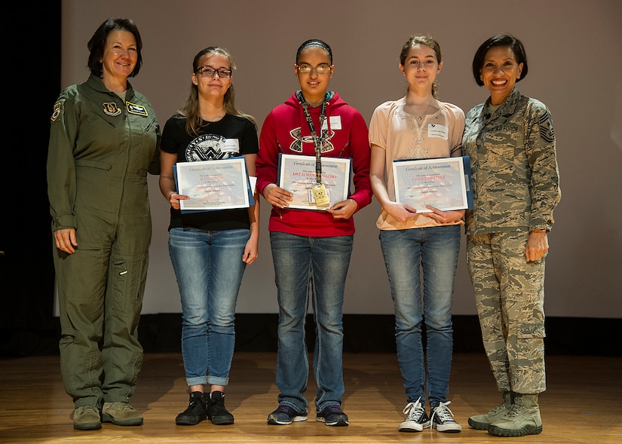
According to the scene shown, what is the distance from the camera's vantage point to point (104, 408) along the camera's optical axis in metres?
3.18

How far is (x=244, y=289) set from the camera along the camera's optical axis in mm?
5664

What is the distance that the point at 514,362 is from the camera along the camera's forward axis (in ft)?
9.98

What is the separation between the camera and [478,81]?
10.7 feet

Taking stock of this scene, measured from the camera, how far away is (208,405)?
3209 mm

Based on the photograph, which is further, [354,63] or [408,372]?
[354,63]

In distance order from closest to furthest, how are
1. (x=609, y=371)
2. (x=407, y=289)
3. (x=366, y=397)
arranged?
(x=407, y=289)
(x=366, y=397)
(x=609, y=371)

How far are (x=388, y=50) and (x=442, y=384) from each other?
128 inches

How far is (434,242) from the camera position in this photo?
3084 millimetres

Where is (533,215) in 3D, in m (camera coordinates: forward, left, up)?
(3.00, -0.98, 0.03)

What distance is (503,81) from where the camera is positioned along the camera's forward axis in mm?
3125

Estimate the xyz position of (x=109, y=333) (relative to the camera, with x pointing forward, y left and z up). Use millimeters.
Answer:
(3268, 964, -534)

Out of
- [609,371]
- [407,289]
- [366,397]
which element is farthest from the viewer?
[609,371]

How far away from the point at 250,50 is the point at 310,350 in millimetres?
2505

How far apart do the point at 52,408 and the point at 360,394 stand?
5.52ft

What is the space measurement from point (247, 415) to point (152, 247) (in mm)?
2534

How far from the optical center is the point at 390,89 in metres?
5.56

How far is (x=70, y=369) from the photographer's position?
10.3ft

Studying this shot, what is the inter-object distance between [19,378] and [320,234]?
2491mm

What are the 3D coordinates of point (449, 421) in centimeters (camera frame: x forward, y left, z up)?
(305, -62, -89)

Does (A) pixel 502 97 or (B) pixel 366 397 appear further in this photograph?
(B) pixel 366 397

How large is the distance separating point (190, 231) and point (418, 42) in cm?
137

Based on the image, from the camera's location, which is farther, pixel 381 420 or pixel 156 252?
pixel 156 252
